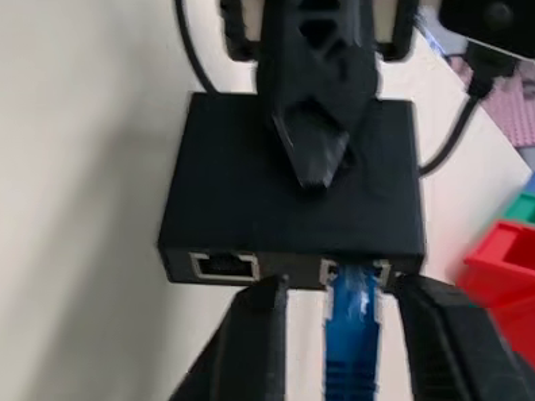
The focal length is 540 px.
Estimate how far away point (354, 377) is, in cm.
10.2
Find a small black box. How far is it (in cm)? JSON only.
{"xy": [239, 223], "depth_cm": 12.1}
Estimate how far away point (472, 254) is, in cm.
44.9
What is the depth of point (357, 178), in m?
0.124
